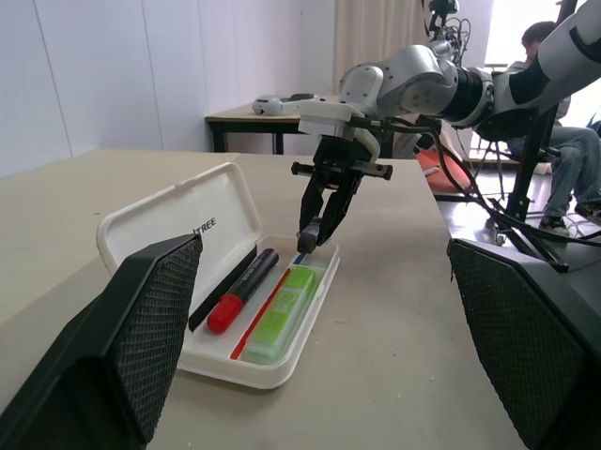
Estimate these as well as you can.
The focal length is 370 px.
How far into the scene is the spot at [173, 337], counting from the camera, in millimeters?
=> about 80 millimeters
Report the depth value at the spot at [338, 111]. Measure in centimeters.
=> about 33.0 centimeters
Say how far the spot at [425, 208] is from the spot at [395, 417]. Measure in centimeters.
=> about 35.5 centimeters
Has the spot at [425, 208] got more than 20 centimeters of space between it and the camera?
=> yep
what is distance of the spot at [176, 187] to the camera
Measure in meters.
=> about 0.256 meters
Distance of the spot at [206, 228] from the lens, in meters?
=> about 0.286 meters
